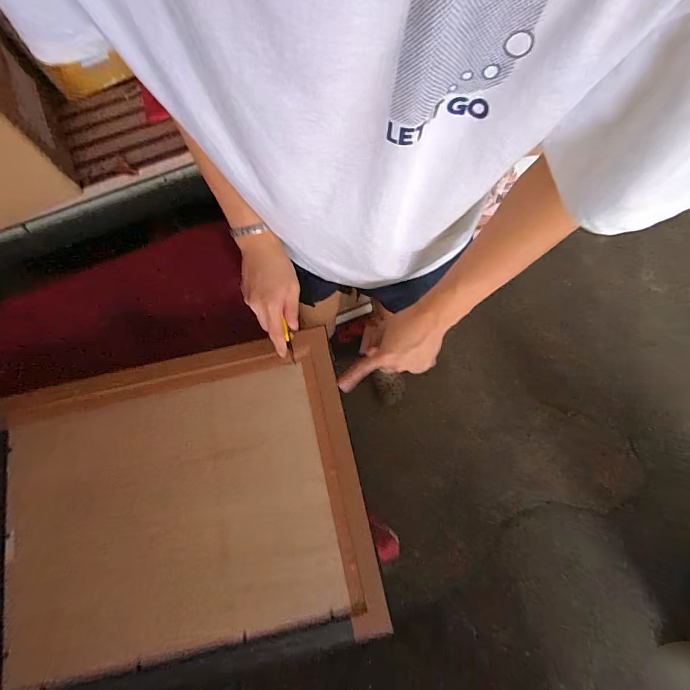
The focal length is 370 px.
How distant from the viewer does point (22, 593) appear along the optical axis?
480 mm

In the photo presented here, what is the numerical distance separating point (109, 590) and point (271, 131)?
594 millimetres

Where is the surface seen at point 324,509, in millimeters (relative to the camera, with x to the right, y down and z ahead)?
(-30, 229, 519)

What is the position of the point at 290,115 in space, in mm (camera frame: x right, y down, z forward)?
(-38, -158, 251)

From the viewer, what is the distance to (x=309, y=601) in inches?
19.27

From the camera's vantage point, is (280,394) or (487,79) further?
(280,394)

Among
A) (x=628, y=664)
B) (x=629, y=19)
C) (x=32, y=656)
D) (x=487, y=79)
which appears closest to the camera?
(x=629, y=19)

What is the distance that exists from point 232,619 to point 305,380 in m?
0.322

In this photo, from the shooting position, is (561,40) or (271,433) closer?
(561,40)

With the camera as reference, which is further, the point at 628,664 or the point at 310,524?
the point at 628,664

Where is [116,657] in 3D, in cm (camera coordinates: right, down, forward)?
(-29.3, 39.8, 46.9)

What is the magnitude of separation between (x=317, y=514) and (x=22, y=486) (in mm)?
425

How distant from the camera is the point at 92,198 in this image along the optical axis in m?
0.676

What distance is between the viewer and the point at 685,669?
3.692 ft

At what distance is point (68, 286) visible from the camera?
2.433 ft

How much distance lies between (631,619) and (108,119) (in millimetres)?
1983

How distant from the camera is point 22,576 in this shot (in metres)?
0.484

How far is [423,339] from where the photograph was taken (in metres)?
0.498

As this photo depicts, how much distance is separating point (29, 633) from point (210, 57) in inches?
26.93

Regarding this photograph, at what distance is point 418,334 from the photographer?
0.495 metres

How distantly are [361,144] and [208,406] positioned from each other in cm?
43.7

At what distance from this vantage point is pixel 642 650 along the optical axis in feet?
3.912

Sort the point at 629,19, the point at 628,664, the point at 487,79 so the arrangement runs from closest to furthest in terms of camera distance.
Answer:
the point at 629,19, the point at 487,79, the point at 628,664
